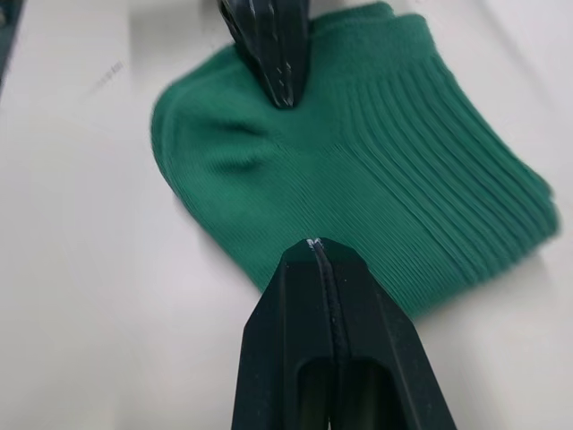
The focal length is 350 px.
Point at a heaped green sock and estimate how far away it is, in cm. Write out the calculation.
Position in the image: (385, 165)
Edge pixels: (232, 256), (459, 88)
Size in the image = √((459 - 232)² + (256 - 88)²) = 282 px
True size ≈ 9.2 cm
Distance = focal length · true size / size in the image = 350 · 9.2 / 282 = 11.4 cm
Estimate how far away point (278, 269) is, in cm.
7.9
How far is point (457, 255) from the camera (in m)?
0.094
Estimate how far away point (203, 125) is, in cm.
11.3
